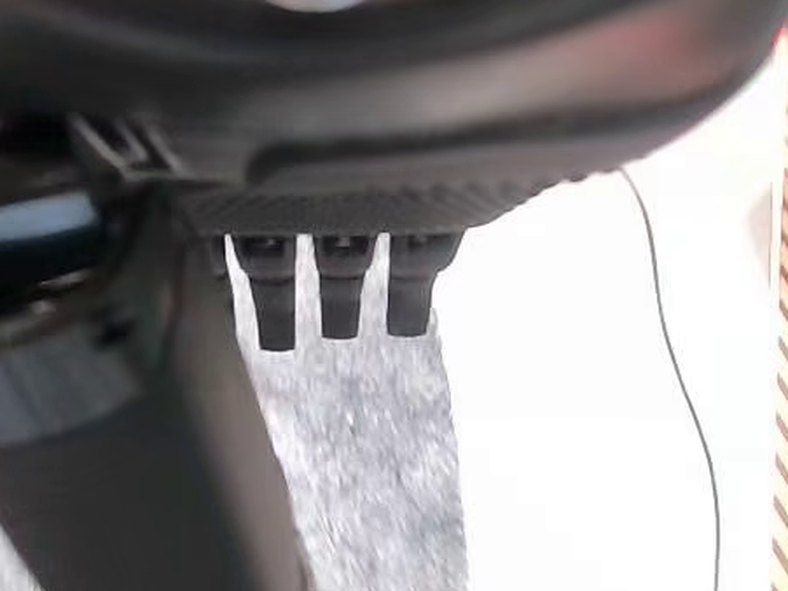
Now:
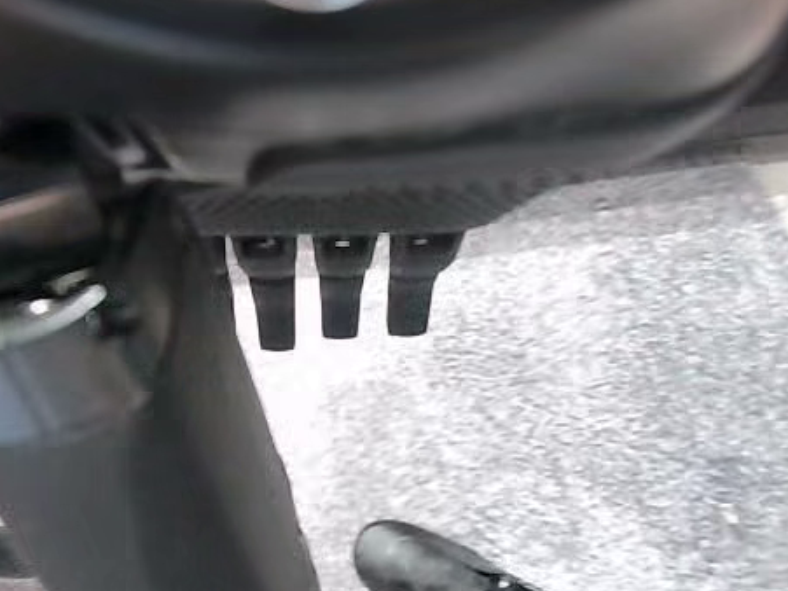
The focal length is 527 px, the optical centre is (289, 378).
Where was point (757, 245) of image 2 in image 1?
hidden
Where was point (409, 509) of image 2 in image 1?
hidden
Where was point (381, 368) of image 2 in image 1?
hidden
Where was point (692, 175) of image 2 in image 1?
hidden
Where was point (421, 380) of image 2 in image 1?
hidden
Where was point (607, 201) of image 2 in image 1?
hidden
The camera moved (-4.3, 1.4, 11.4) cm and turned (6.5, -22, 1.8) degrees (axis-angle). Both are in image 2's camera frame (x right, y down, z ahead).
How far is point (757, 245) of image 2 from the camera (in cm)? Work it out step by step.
Match in image 1: hidden, so can't triangulate
Estimated depth ≈ 46.2 cm
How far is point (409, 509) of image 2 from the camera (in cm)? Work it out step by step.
Match in image 1: hidden, so can't triangulate
Estimated depth ≈ 44.8 cm
